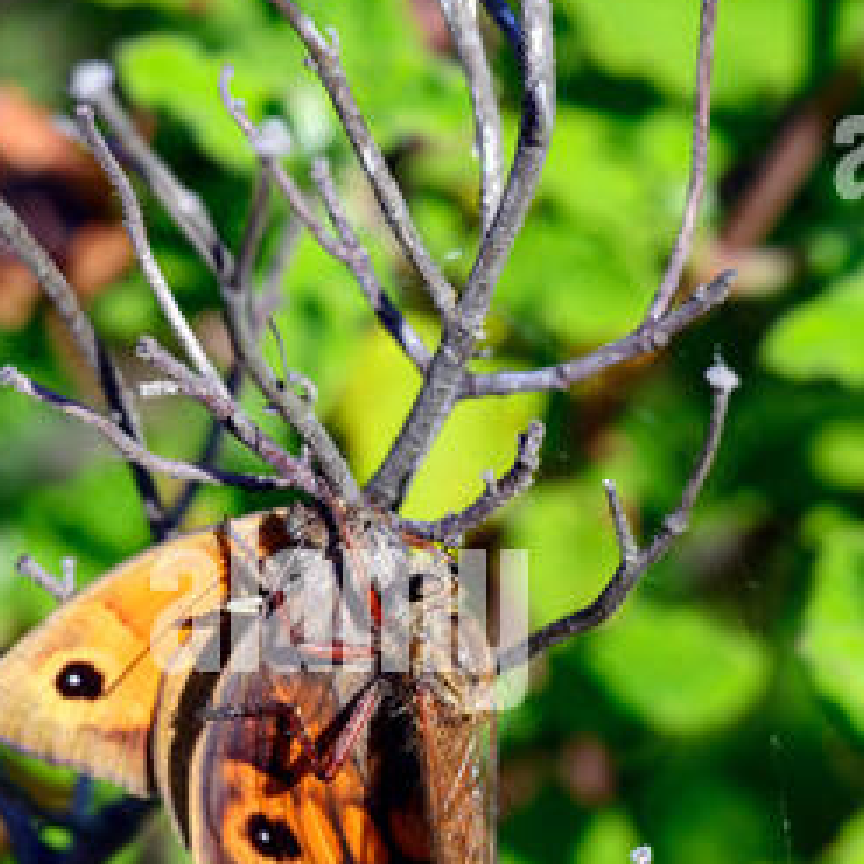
depth to the butterfly seen at (x=285, y=715):
5.6 in
3D distance between the butterfly seen at (x=285, y=715) and pixel (x=561, y=494):
2.4 in
more distant of pixel (x=260, y=827) / pixel (x=841, y=449):
pixel (x=841, y=449)
depth to pixel (x=589, y=771):
8.1 in
viewer distance to pixel (x=561, y=494):
7.8 in
spatial distance pixel (x=260, y=827) to pixel (x=841, y=449):
2.8 in
